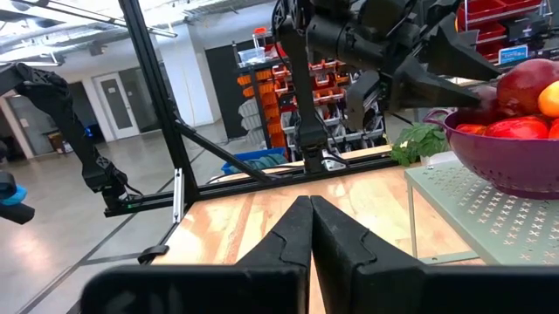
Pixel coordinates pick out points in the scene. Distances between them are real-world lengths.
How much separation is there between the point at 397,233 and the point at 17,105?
640.3cm

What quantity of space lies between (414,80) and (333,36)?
0.110 meters

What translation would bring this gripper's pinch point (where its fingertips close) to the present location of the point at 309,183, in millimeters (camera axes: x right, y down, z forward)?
(67, 49, 661)

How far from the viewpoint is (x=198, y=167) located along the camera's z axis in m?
3.823

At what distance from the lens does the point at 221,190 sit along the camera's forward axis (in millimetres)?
811

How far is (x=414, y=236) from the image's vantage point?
1.287 feet

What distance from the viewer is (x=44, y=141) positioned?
491.8 centimetres

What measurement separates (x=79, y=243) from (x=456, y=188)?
3194 millimetres

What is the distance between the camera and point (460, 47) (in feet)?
0.921

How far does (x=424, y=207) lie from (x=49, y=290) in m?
2.589

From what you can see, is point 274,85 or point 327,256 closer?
point 327,256

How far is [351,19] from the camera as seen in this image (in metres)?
0.318

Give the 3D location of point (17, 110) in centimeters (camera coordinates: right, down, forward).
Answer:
(-448.5, -82.5, 476.0)

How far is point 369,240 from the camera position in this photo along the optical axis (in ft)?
0.226

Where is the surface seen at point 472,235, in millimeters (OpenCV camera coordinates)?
(158, 63, 230)

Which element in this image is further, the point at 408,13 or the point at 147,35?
the point at 147,35

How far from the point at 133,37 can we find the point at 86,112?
535.6 cm

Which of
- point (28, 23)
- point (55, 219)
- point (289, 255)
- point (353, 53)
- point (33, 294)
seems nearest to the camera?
point (289, 255)

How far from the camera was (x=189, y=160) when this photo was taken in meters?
0.786

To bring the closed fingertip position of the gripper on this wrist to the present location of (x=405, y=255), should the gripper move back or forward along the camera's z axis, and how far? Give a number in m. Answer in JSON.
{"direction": "back", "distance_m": 0.048}

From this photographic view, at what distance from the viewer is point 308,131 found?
2.381 feet

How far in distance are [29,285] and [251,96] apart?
239.0 cm

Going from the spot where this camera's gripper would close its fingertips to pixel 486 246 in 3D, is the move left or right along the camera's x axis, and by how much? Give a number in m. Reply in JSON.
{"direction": "right", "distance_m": 0.148}

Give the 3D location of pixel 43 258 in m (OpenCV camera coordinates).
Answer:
(-2.110, 0.886, 2.484)

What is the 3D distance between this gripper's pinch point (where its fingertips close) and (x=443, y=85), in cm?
23.1

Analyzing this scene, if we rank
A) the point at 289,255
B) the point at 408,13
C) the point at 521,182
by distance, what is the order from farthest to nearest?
1. the point at 408,13
2. the point at 521,182
3. the point at 289,255

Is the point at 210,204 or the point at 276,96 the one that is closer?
the point at 210,204
